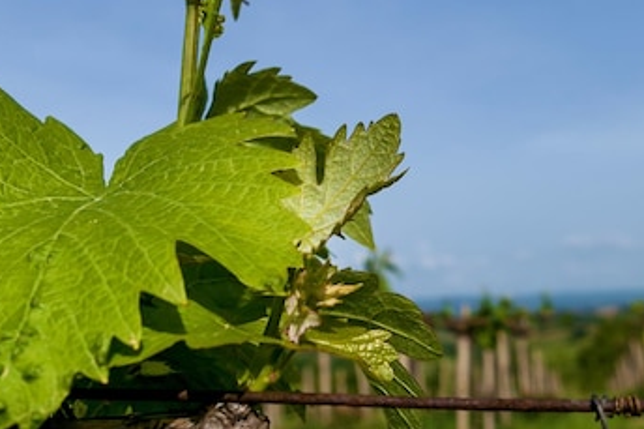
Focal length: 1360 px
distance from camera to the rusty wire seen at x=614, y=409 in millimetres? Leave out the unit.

558

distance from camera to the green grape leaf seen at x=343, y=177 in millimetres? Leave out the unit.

526

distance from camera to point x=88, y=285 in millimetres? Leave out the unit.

466

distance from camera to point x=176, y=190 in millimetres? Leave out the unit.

496

